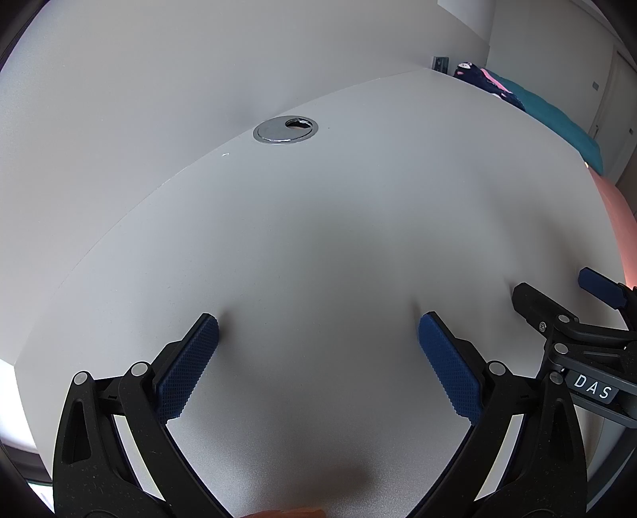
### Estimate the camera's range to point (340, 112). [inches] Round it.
9 in

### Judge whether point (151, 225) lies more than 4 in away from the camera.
yes

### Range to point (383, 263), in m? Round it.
0.13 m

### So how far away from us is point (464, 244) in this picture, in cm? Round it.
14 cm

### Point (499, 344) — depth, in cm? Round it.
10 cm

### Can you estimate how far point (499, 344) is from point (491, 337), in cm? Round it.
1 cm

